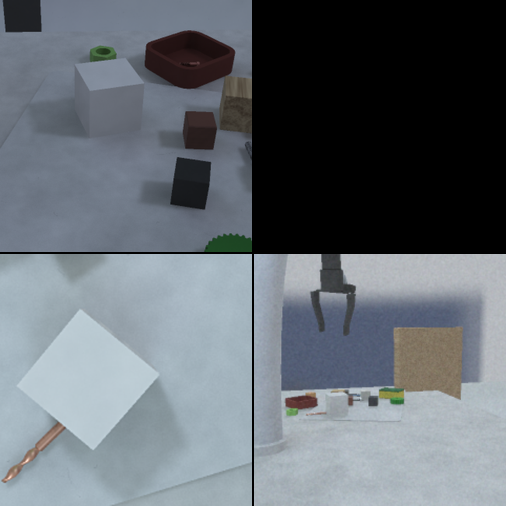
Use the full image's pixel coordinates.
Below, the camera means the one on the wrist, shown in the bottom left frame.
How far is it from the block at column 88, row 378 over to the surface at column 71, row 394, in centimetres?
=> Approximately 1.4 cm.
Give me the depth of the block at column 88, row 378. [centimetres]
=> Approximately 32.8 cm.
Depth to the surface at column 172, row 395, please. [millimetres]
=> Approximately 391 mm.
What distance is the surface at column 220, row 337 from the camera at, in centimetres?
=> Approximately 38.7 cm.
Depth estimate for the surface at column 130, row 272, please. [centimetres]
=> Approximately 37.9 cm.
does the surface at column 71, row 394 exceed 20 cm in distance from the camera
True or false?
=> True.
